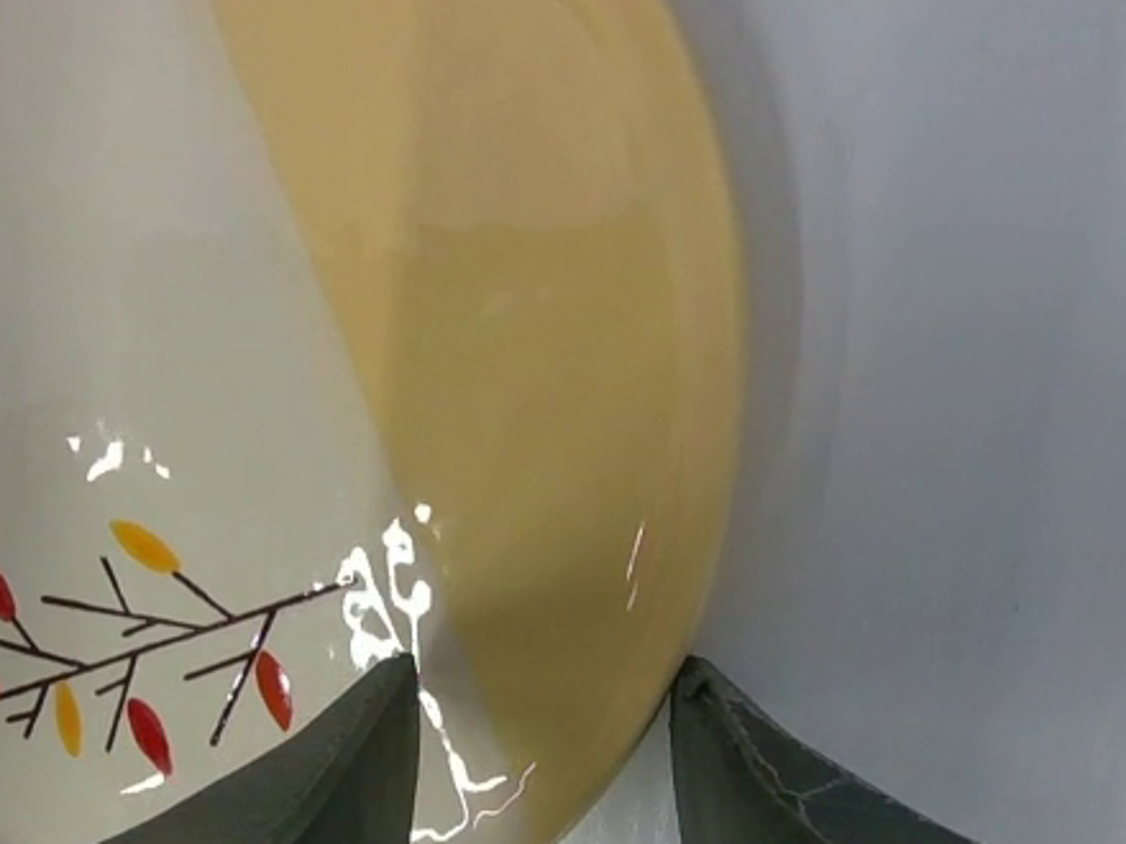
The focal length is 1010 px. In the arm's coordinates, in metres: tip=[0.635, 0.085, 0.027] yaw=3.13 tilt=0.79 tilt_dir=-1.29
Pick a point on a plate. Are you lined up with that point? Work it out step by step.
Plate: pixel (239, 318)
Spot straight below the gripper: (558, 674)
Gap right in the picture ≈ -0.051 m
Gap up in the picture ≈ 0.053 m
Picture right, in the arm's axes = (cos(yaw), sin(yaw)) = (cos(3.13), sin(3.13)) = (-1.000, 0.012)
Picture up, in the arm's axes = (-sin(yaw), cos(yaw)) = (-0.012, -1.000)
Move = gap right × picture right + gap up × picture up = -0.051 × (-1.000, 0.012) + 0.053 × (-0.012, -1.000) = (0.050, -0.054) m
Goal = tip + move = (0.635, 0.085) + (0.050, -0.054) = (0.685, 0.031) m
Distance to move = √(0.050² + (-0.054)²) = 0.074 m
Lined up (within 0.02 m)? 0.074 ≥ 0.02, so no
